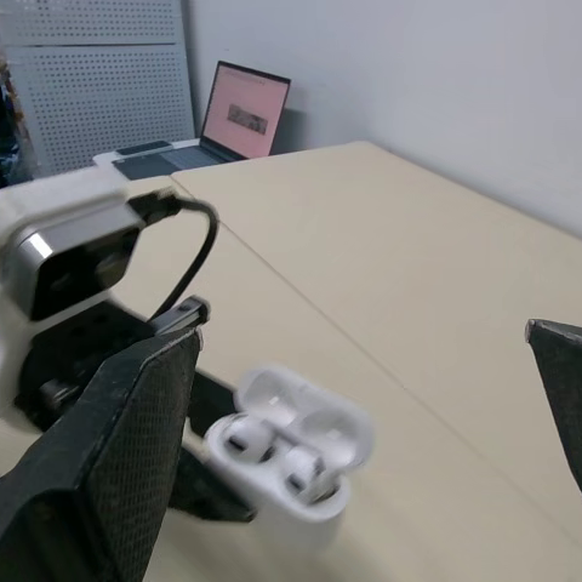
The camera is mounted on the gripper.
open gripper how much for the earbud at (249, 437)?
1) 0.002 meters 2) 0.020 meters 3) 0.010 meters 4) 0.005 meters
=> 2
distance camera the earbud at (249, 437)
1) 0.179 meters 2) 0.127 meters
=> 1
